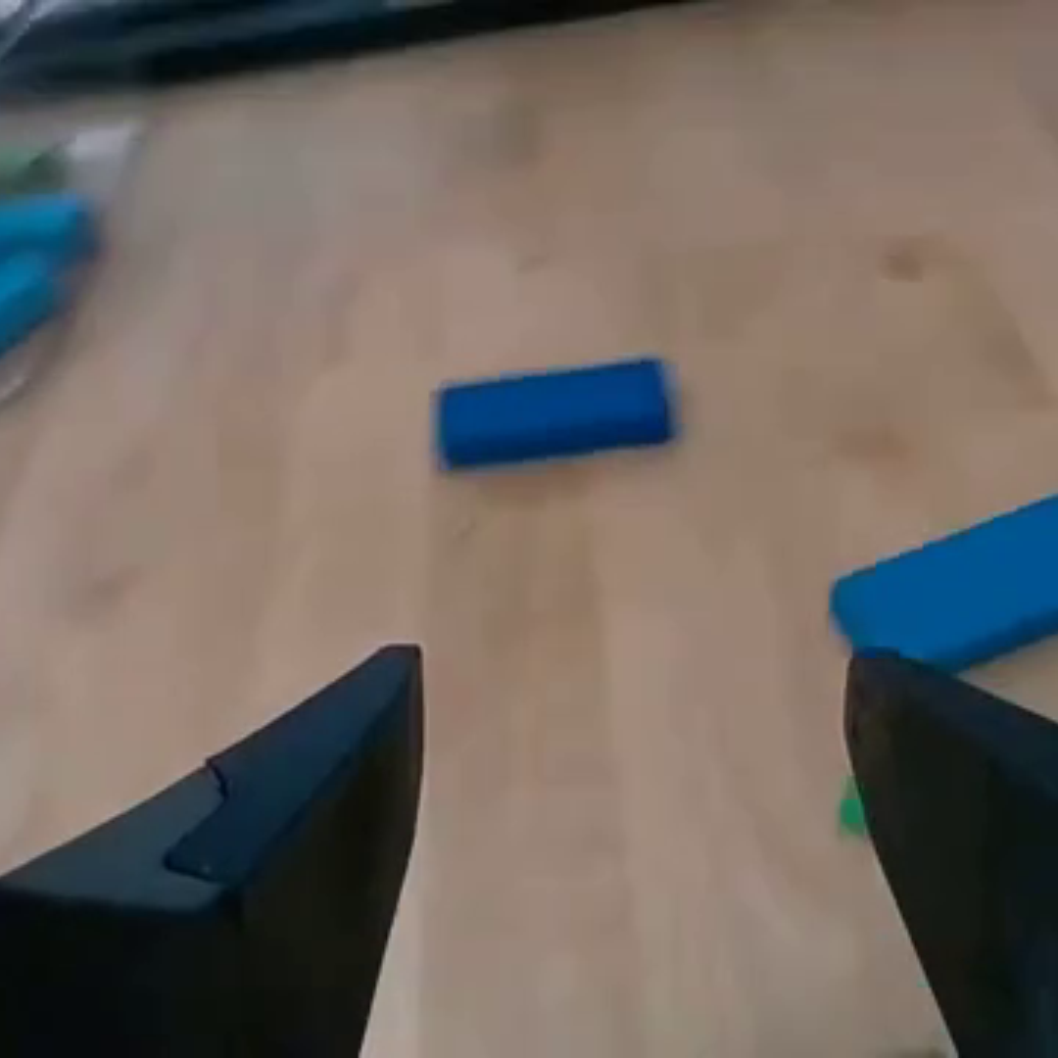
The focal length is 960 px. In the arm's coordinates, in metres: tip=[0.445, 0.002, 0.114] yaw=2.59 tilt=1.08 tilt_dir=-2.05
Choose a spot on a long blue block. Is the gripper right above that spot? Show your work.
Long blue block: pixel (1027, 559)
Spot straight below the gripper: (679, 999)
Error right in the picture ≈ 0.093 m
Error up in the picture ≈ 0.090 m
Picture right, in the arm's axes = (cos(yaw), sin(yaw)) = (cos(2.59), sin(2.59)) = (-0.852, 0.524)
Picture up, in the arm's axes = (-sin(yaw), cos(yaw)) = (-0.524, -0.852)
Move = error right × picture right + error up × picture up = 0.093 × (-0.852, 0.524) + 0.090 × (-0.524, -0.852) = (-0.126, -0.028) m
Target = tip + move = (0.445, 0.002) + (-0.126, -0.028) = (0.319, -0.026) m
Length of the move = √((-0.126)² + (-0.028)²) = 0.129 m
Lined up (within 0.02 m)? 0.129 ≥ 0.02, so no
